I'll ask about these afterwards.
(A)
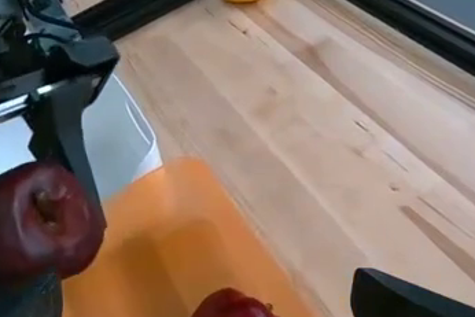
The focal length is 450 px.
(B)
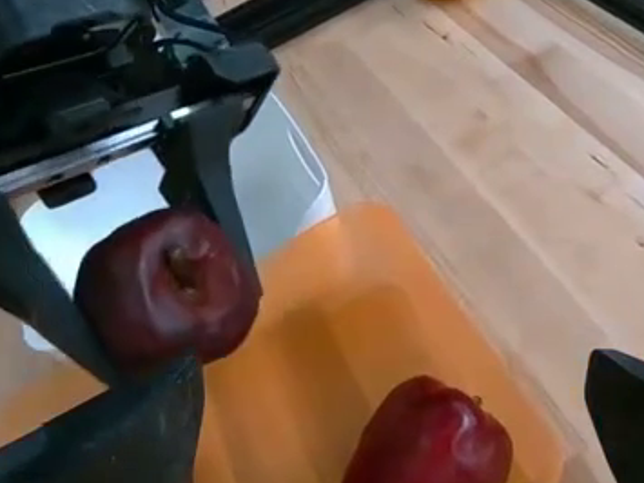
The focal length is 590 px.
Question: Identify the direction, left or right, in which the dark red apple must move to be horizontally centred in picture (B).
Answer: right

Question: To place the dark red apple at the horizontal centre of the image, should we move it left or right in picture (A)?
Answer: right

